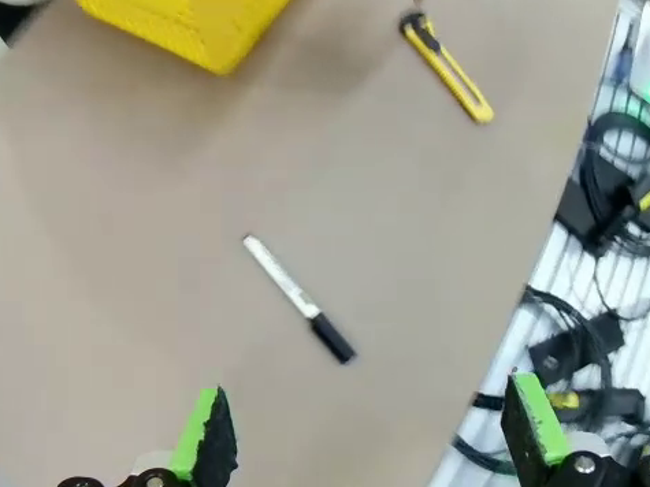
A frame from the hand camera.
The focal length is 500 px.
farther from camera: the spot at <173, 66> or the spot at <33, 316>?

the spot at <173, 66>

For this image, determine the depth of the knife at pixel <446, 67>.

It's roughly 480 millimetres from the lens.

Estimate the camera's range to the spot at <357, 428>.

406 millimetres or so.

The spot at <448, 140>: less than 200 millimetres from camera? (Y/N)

N

